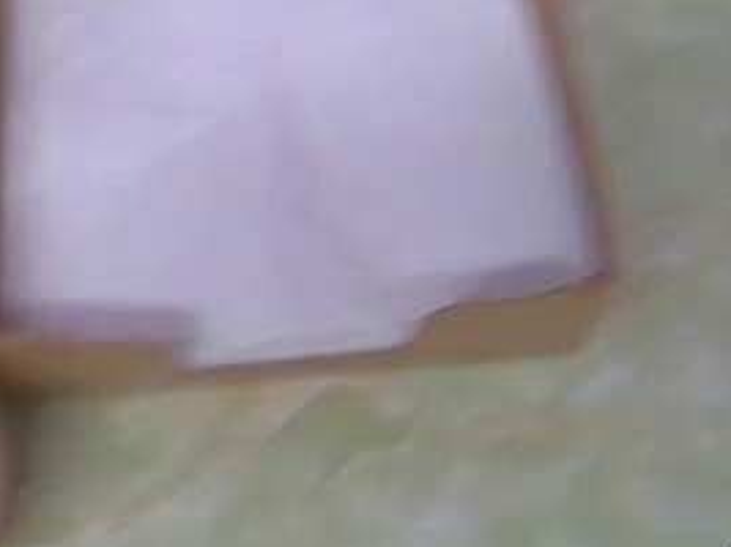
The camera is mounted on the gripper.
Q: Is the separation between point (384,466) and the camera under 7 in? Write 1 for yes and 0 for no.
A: 0
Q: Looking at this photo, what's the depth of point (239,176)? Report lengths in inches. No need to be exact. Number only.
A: 15
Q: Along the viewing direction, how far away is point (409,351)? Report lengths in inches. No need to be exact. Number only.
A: 15
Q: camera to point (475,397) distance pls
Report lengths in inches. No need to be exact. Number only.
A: 15
